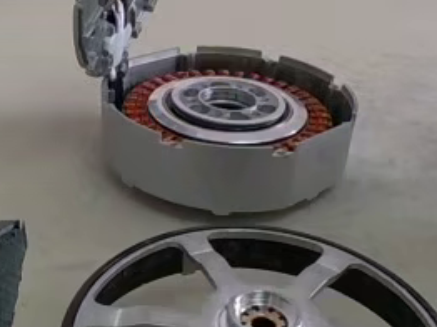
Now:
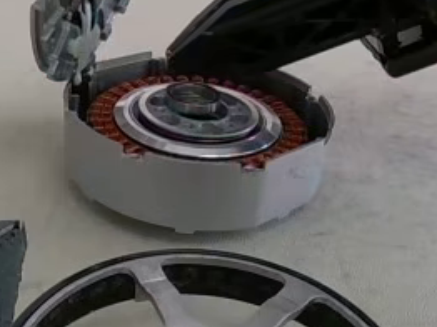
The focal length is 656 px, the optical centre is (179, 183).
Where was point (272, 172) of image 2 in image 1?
[302, 155]
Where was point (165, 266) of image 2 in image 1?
[211, 239]
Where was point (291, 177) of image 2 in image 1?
[320, 159]
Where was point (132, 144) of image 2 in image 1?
[168, 132]
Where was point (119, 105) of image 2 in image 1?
[152, 98]
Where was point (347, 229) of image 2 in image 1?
[373, 208]
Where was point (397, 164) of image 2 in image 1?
[417, 147]
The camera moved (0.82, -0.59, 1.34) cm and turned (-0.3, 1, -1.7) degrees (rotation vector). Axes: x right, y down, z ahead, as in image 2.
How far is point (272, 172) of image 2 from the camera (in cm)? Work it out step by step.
In image 1: (302, 155)
Lens distortion: small
Without the rotation = (302, 155) rotated by (0.3, -1, 1.7) degrees = (291, 155)
Shift in x = 291 - 272 = 19 px
Pixels from centre = 291 - 179 = 112 px
Depth = (focal length * move right - pixels from centre * move ahead) / shift = (656 * 0.82 - 112 * 1.34) / 19 = (537.92 - 150.08) / 19 = 387.84 / 19 = 20.4 cm
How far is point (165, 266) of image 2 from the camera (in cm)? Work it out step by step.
In image 1: (211, 239)
Lens distortion: small
Without the rotation = (211, 239) rotated by (0.3, -1, 1.7) degrees = (198, 236)
Shift in x = 198 - 165 = 33 px
Pixels from centre = 198 - 179 = 19 px
Depth = (focal length * move right - pixels from centre * move ahead) / shift = (656 * 0.82 - 19 * 1.34) / 33 = (537.92 - 25.46) / 33 = 512.46 / 33 = 15.5 cm
